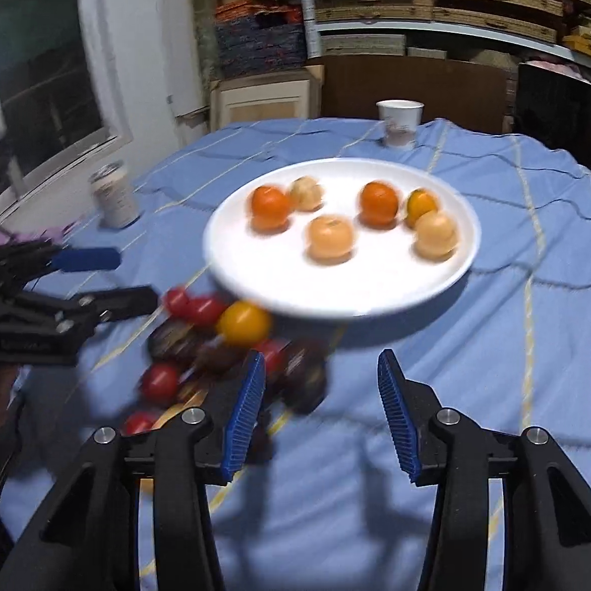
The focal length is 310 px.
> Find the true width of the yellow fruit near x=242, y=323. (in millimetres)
36 millimetres
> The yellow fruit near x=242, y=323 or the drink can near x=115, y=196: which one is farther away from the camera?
the drink can
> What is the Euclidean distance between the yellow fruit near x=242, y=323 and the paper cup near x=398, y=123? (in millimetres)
435 millimetres
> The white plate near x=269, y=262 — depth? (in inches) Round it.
11 inches
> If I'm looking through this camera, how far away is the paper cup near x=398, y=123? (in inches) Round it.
18 inches
